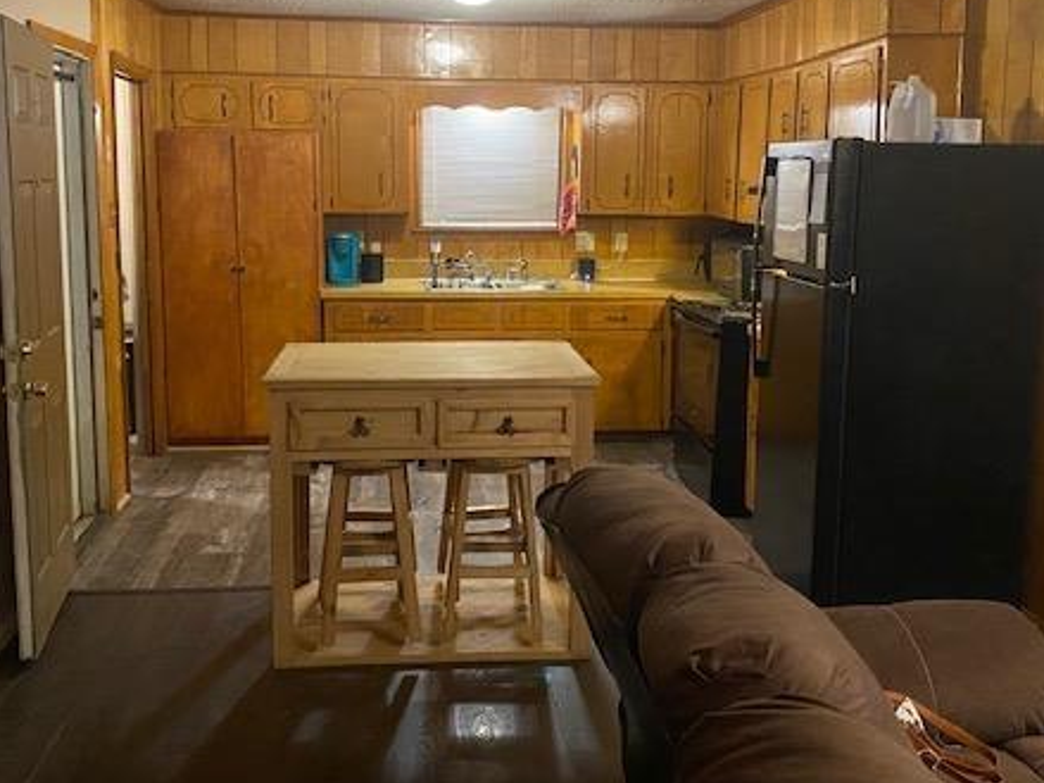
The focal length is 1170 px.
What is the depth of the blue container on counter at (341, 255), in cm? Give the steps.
Endpoints: (344, 231), (343, 286)
Physical size ~ 31.4 cm
Size in the image = sqrt((344 - 343)**2 + (286 - 231)**2) = 55 px
Depth = focal length * physical size / size in the image = 1170 * 31.4 / 55 = 668.0 cm
